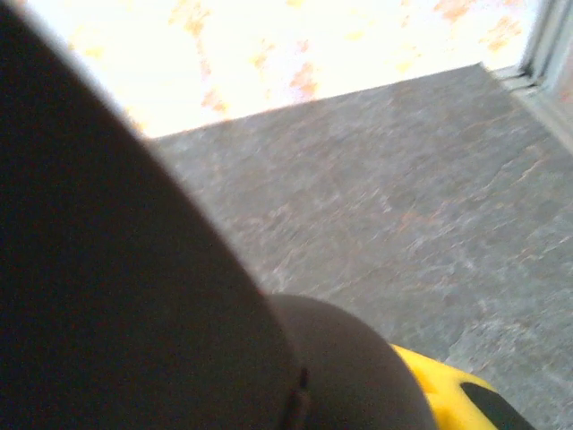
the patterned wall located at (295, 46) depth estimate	0.50 metres.
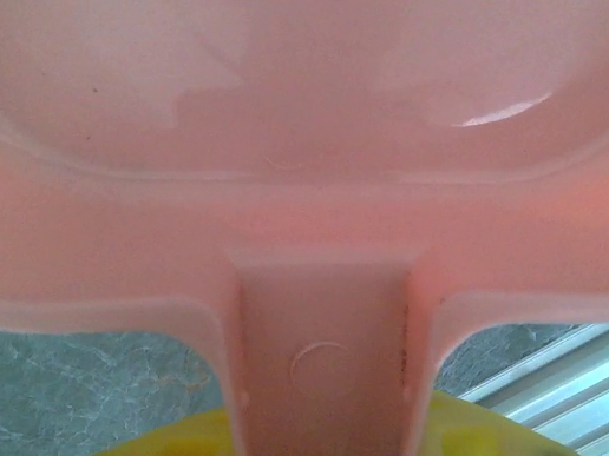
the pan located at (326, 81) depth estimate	0.08 metres.
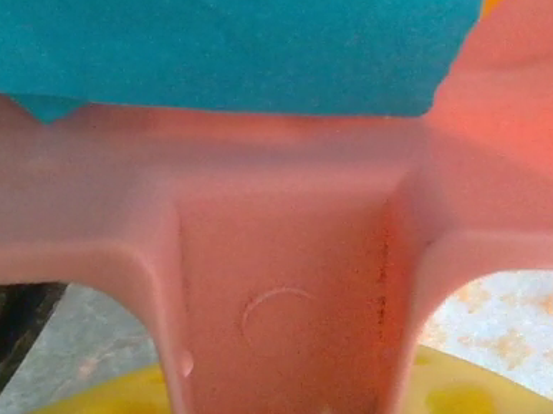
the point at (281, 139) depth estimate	0.07 metres.
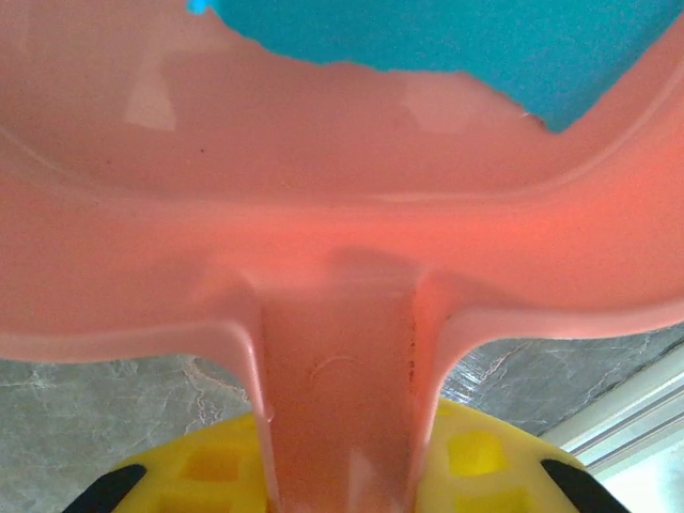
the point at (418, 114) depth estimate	0.08 metres.
